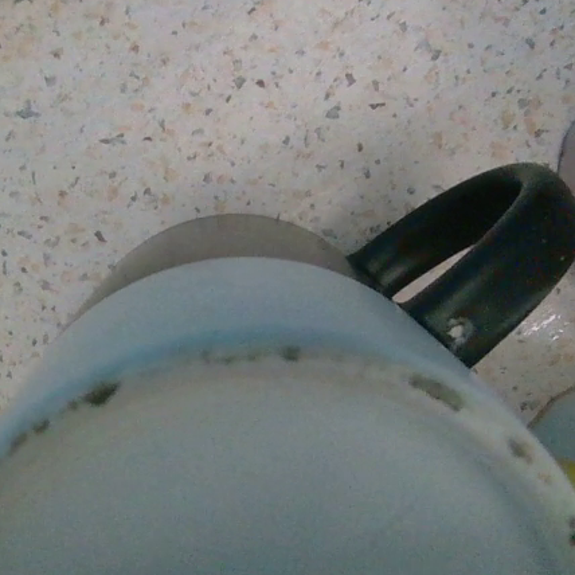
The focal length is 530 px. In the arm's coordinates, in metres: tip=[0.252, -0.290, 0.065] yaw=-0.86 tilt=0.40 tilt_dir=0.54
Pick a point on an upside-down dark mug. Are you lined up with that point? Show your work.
Upside-down dark mug: at (263, 493)
Where the gripper would land: (230, 383)
Error right in the image: about -0.001 m
Error up in the image: about 0.016 m (measured parallel to the ground, though from here the point appears below the landing spot)
Image right, in the arm's axes = (cos(yaw), sin(yaw)) = (cos(-0.86), sin(-0.86)) = (0.652, -0.758)
Image up, in the arm's axes = (-sin(yaw), cos(yaw)) = (0.758, 0.652)
Move = error right * image right + error up * image up = -0.001 * (0.652, -0.758) + 0.016 * (0.758, 0.652) = (0.011, 0.011) m
Goal = tip + move = (0.252, -0.290) + (0.011, 0.011) = (0.263, -0.279) m
Distance to move = sqrt(0.011^2 + 0.011^2) = 0.016 m
Lined up (within 0.02 m)? 0.016 < 0.02, so yes
